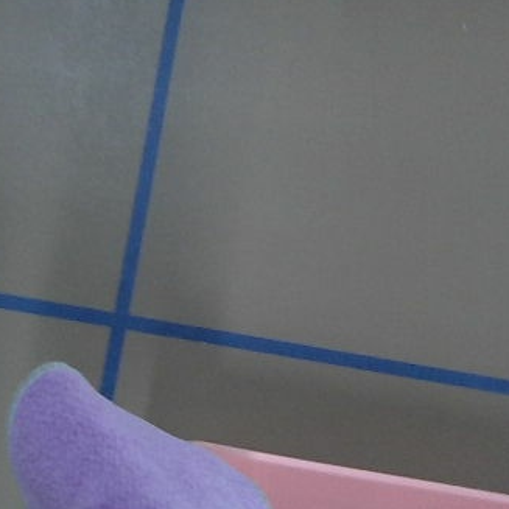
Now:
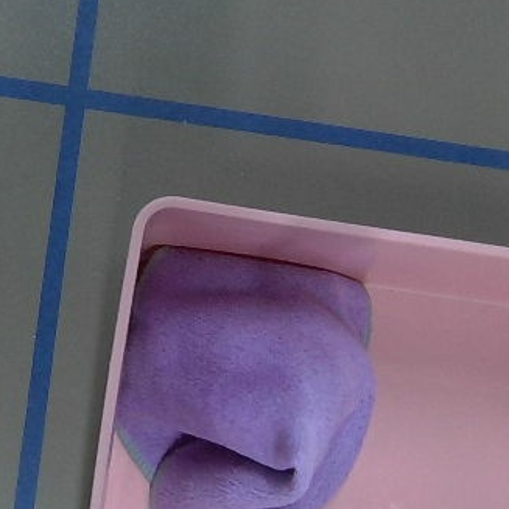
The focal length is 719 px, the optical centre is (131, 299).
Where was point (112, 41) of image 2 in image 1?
[149, 277]
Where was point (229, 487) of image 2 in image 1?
out of view
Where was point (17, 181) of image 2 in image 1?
hidden
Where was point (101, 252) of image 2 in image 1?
hidden
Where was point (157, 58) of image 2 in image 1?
[183, 291]
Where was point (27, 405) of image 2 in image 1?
out of view
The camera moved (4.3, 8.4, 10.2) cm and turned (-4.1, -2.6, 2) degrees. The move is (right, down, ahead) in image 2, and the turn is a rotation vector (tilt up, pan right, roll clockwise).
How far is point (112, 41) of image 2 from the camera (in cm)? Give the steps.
In image 1: (149, 277)
Lens distortion: small
With the camera's turn undone = (149, 277) rotated by (4.1, 2.6, -2) degrees = (180, 224)
Shift in y = 224 − 41 = 183 px
Pixels from centre = 224 − 299 = -75 px
Depth = (focal length × move down − pixels from centre × move ahead) / shift = (719 × 8.4 − (-75) × 10.2) / 183 = (6039.6 − (-765)) / 183 = 6804.6 / 183 = 37.2 cm
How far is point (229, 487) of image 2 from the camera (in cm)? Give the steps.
In image 1: out of view, so can't triangulate
Estimated depth ≈ 30.3 cm
